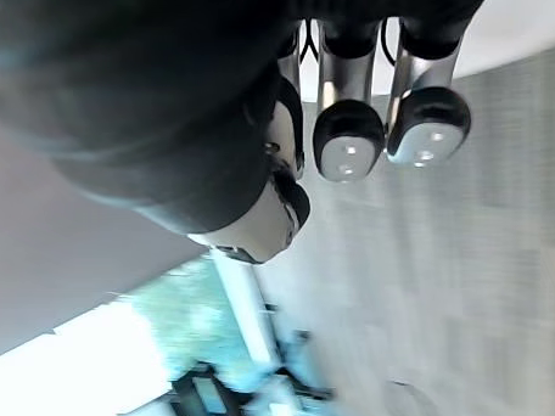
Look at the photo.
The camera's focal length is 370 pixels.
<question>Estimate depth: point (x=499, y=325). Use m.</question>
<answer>1.018 metres</answer>
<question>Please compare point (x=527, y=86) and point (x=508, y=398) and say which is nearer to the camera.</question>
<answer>point (x=527, y=86)</answer>
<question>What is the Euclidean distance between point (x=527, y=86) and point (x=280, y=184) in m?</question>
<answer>0.783 metres</answer>
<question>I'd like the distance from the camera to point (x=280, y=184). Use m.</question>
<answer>0.125 metres</answer>
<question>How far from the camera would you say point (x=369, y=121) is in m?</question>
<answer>0.111 metres</answer>
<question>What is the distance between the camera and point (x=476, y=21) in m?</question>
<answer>0.258 metres</answer>
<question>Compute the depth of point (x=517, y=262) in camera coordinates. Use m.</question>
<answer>0.878 metres</answer>
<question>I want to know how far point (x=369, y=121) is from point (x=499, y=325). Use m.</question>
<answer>1.149 metres</answer>
